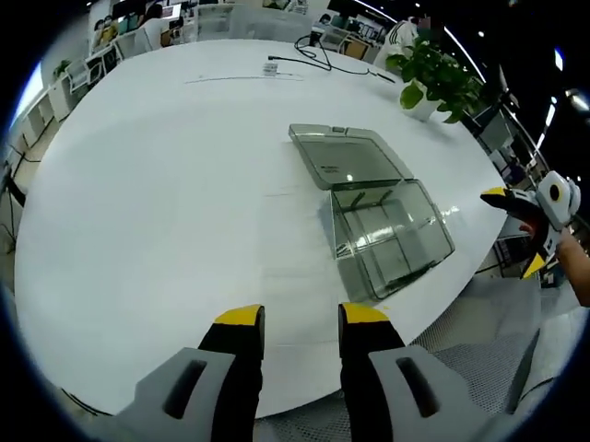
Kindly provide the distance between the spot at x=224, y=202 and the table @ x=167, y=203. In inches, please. Around 2.7 in.
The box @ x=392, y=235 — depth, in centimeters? I'd say 23.9 cm.
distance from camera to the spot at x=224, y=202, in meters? Close to 0.201 m.
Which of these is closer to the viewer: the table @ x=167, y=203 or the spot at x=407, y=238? Looks like the table @ x=167, y=203.
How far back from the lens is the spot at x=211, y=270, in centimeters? Depth: 16.5 cm.
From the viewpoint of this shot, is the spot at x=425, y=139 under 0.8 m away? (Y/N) Y
